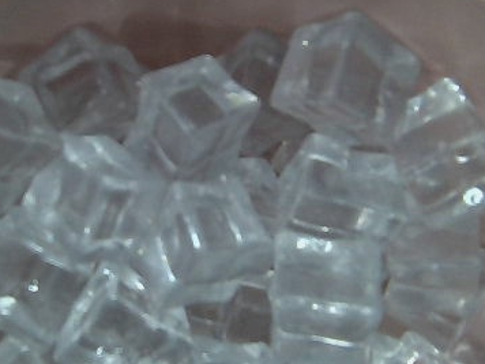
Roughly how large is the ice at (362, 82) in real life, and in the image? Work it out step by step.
Actual size ≈ 3.1 cm
Endpoints: (289, 46), (405, 104)
Apparent size = sqrt((405 - 289)^2 + (104 - 46)^2) = 130 px
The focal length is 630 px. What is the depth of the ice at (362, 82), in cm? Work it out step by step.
Distance from the camera = focal length * actual size / apparent size = 630 * 3.1 / 130 = 15.0 cm
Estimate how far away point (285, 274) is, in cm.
14.8
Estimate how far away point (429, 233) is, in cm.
15.0
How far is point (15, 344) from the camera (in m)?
0.145
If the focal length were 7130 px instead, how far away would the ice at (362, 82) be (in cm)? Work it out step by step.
Distance from the camera = focal length * actual size / apparent size = 7130 * 3.1 / 130 = 170.0 cm
